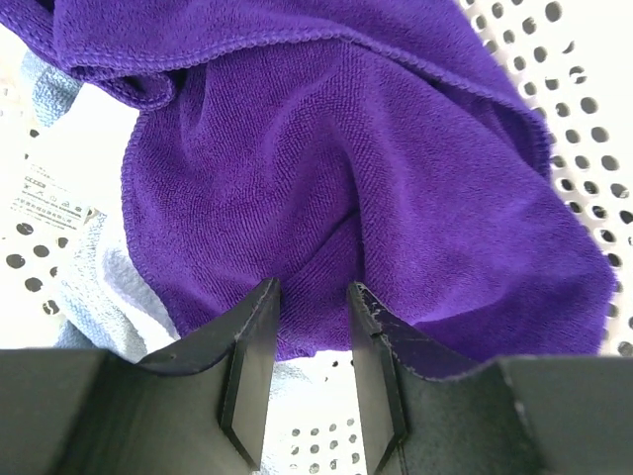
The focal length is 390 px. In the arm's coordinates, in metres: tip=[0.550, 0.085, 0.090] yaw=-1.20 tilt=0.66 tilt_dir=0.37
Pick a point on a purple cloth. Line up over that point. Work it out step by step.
Purple cloth: pixel (328, 143)
Where the gripper would land: (313, 291)
Offset right in the picture ≈ 0.005 m
Offset up in the picture ≈ 0.055 m
Picture right, in the arm's axes = (cos(yaw), sin(yaw)) = (cos(-1.20), sin(-1.20)) = (0.362, -0.932)
Picture up, in the arm's axes = (-sin(yaw), cos(yaw)) = (0.932, 0.362)
Move = offset right × picture right + offset up × picture up = 0.005 × (0.362, -0.932) + 0.055 × (0.932, 0.362) = (0.053, 0.015) m
New position = tip + move = (0.550, 0.085) + (0.053, 0.015) = (0.603, 0.100) m
Length of the move = √(0.053² + 0.015²) = 0.055 m
Lined up before the move (within 0.02 m)? 0.055 ≥ 0.02, so no
